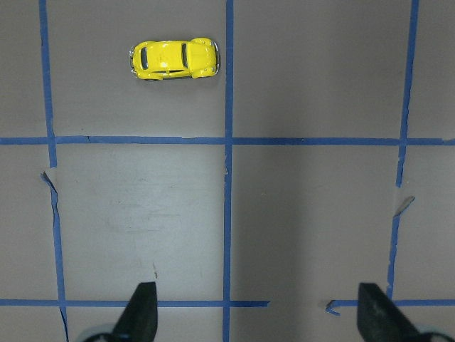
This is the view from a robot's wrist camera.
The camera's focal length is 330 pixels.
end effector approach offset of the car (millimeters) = 264
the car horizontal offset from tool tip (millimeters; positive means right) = -90
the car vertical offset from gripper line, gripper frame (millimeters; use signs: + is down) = -169
